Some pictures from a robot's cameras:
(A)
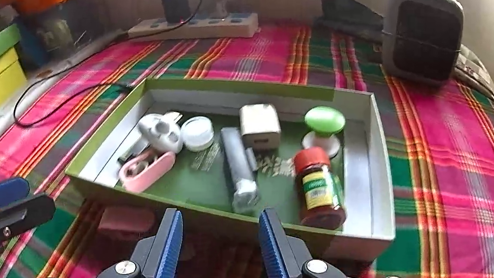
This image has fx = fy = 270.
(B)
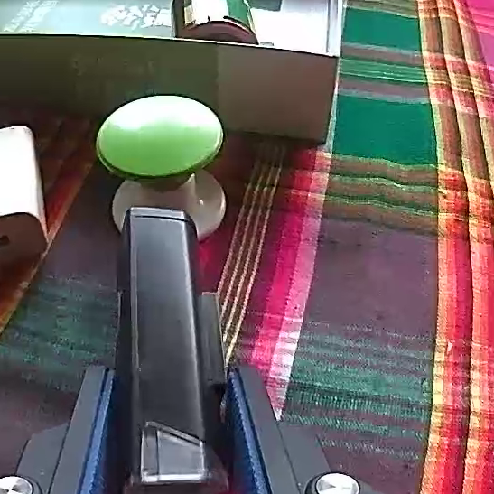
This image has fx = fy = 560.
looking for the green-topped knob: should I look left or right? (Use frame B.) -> Left.
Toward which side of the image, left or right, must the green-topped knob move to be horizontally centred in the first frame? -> Left.
